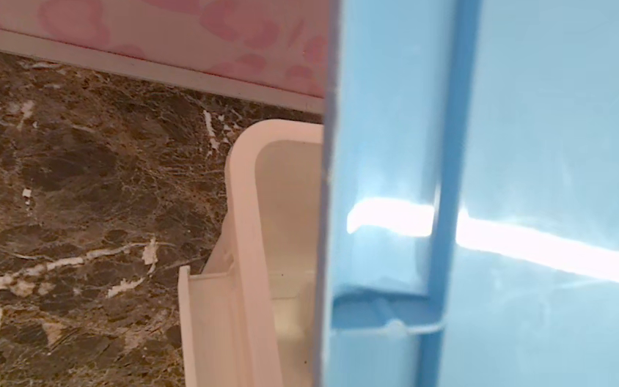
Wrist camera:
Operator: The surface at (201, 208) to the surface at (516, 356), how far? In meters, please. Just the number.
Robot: 0.35
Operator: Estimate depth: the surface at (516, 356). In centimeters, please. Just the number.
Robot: 11
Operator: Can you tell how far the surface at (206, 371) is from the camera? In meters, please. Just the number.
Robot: 0.23
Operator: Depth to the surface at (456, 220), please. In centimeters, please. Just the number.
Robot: 10
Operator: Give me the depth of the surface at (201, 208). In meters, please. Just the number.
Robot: 0.43
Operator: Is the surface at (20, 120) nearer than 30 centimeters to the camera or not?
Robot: No.
